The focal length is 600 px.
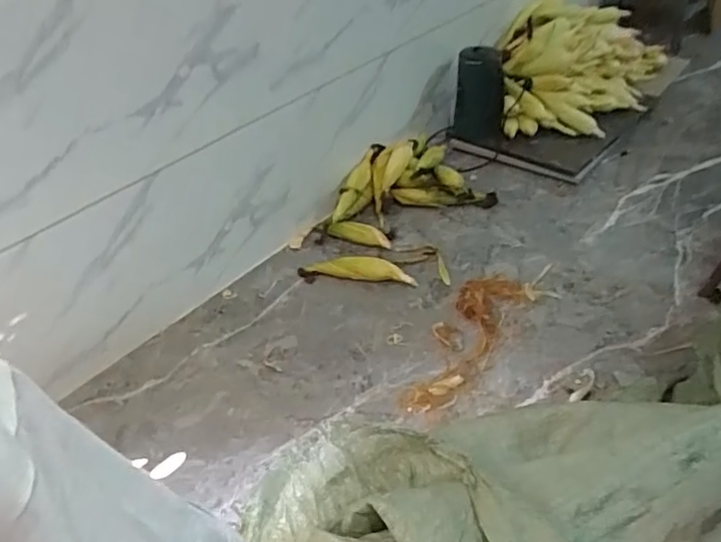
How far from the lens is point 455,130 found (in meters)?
2.22

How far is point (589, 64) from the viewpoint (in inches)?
86.43

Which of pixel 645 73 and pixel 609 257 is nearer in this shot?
pixel 609 257

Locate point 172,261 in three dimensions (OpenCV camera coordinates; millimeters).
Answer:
(-475, -24, 1527)

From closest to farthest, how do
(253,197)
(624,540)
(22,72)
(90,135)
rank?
(624,540), (22,72), (90,135), (253,197)

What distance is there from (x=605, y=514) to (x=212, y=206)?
1.18m

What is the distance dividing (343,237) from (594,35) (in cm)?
134.6

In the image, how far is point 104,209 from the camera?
134.9cm

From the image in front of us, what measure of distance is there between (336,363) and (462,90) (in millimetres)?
1220

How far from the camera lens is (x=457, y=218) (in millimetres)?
1871

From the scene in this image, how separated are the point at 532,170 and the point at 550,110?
226 mm

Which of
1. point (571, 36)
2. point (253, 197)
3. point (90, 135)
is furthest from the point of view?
point (571, 36)

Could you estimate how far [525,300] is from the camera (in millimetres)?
1526

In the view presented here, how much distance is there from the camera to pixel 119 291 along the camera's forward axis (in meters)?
1.47

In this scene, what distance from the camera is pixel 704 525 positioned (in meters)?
0.66

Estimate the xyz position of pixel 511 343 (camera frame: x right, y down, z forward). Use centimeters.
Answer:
(36.0, 17.2, 143.8)

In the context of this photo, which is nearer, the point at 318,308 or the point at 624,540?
the point at 624,540

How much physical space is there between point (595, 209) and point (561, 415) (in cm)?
118.5

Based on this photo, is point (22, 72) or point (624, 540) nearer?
point (624, 540)

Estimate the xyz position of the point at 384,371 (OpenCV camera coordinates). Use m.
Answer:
(0.056, 0.229, 1.380)

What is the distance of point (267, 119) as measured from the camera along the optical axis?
1594 millimetres

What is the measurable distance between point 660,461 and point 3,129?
1236 millimetres

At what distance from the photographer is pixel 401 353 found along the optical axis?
1418 mm
